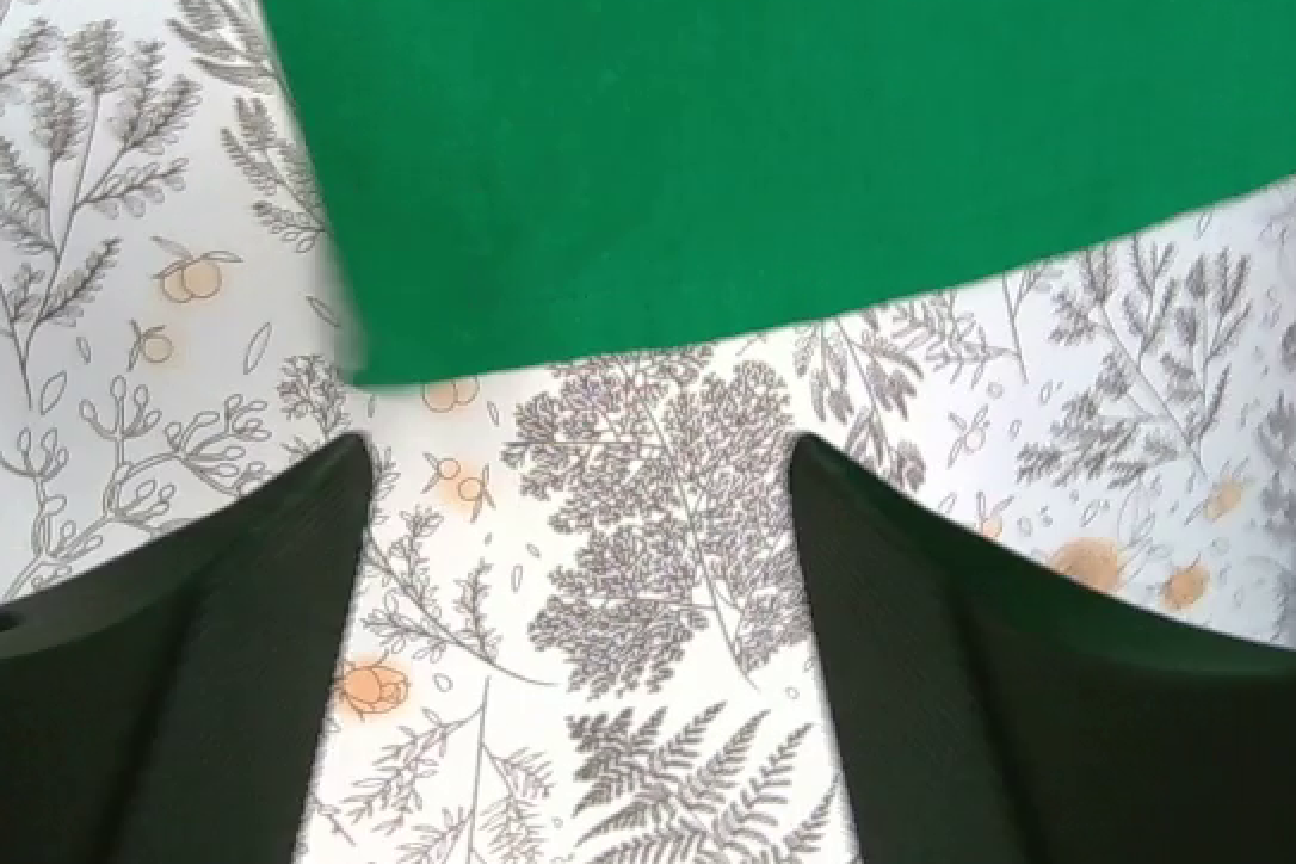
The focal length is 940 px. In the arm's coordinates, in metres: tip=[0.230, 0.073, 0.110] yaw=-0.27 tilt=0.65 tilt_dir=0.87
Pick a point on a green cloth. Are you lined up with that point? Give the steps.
Green cloth: at (686, 39)
Where the gripper would land if it went straight down: (464, 286)
Error right in the image ≈ 0.058 m
Error up in the image ≈ 0.061 m
Image right, in the arm's axes = (cos(yaw), sin(yaw)) = (cos(-0.27), sin(-0.27)) = (0.964, -0.267)
Image up, in the arm's axes = (-sin(yaw), cos(yaw)) = (0.267, 0.964)
Move = error right × image right + error up × image up = 0.058 × (0.964, -0.267) + 0.061 × (0.267, 0.964) = (0.072, 0.043) m
New position = tip + move = (0.230, 0.073) + (0.072, 0.043) = (0.302, 0.116) m
Length of the move = √(0.072² + 0.043²) = 0.084 m
Lined up (within 0.02 m)? 0.084 ≥ 0.02, so no
